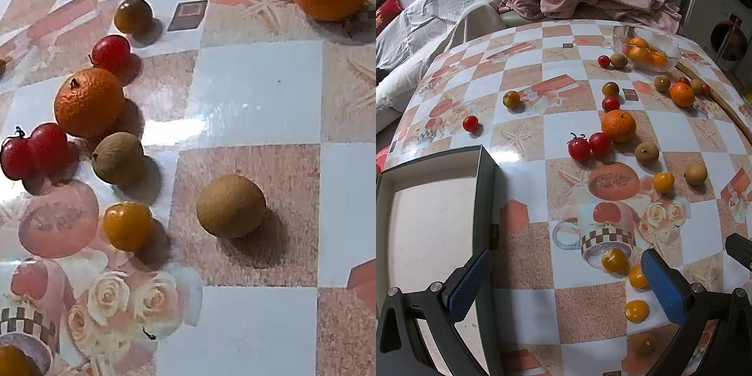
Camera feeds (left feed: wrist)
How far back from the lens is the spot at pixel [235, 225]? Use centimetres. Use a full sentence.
Looking through the camera, the spot at pixel [235, 225] is about 16.3 cm away.
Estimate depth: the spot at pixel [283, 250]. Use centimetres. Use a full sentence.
Looking through the camera, the spot at pixel [283, 250] is about 16.9 cm away.
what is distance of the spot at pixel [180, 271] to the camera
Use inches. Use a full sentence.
Looking through the camera, the spot at pixel [180, 271] is about 7.1 in away.
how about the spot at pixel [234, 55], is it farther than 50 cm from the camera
No.
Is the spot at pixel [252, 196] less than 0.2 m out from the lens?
Yes.
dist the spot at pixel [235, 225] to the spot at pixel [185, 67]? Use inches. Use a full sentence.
Taking depth into account, the spot at pixel [235, 225] and the spot at pixel [185, 67] are 4.1 in apart.
